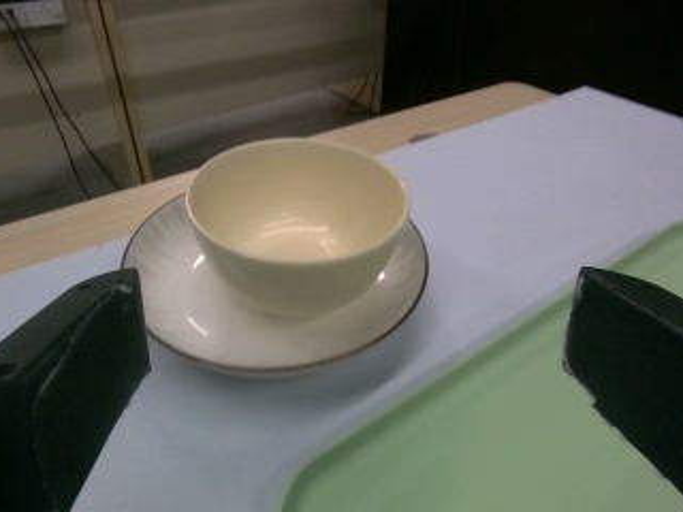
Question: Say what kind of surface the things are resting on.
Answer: They are on a light wooden table with a pale covering over it.

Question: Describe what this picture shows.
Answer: A cream bowl sits on a white plate with a dark rim, next to a green tray, with two dark gripper fingers at the sides of the view.

Question: The white saucer @ x=208, y=325 closer than pixel x=468, y=453? (Y/N)
Answer: N.

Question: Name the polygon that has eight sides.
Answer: An octagon

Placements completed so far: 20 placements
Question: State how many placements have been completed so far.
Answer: 20 placements

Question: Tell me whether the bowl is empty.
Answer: Yes, the bowl is empty.

Question: How much more remote from the camera is the cream bowl @ x=297, y=220 than pixel x=146, y=478?
Answer: 0.128 metres.

